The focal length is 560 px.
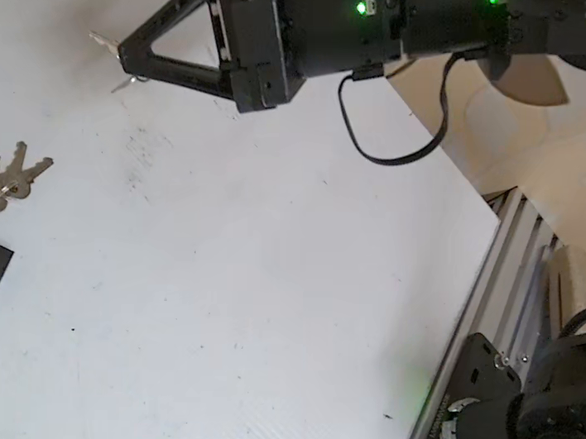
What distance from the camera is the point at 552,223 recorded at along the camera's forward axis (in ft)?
2.23

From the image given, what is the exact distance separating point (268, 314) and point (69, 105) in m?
0.20

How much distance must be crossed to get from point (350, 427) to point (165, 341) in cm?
15.6

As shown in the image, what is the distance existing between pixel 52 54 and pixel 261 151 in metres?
0.17

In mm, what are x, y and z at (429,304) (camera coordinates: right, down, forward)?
(122, 75, 509)

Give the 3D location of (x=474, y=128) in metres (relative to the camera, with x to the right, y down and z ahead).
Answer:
(0.205, -0.093, 0.666)

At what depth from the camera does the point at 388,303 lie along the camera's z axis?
0.48m

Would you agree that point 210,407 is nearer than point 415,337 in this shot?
Yes

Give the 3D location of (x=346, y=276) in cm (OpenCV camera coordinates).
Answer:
(4.3, 4.7, 46.4)

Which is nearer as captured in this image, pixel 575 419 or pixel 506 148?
pixel 575 419

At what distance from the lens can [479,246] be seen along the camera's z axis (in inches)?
23.02

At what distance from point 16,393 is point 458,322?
38.8 cm

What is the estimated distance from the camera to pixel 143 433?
1.046 ft

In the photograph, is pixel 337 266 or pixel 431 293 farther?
pixel 431 293

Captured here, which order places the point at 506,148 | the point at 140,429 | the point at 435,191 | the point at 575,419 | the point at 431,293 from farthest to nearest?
the point at 506,148 → the point at 435,191 → the point at 431,293 → the point at 575,419 → the point at 140,429

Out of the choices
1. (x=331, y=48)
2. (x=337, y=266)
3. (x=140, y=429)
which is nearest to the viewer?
(x=331, y=48)

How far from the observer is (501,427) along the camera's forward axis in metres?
0.40

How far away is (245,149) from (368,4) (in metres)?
0.20

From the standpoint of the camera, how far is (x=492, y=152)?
66.9 centimetres

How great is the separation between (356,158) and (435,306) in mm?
147

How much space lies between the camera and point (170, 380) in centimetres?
34.1

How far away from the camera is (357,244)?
48.5cm

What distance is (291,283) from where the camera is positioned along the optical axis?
427mm
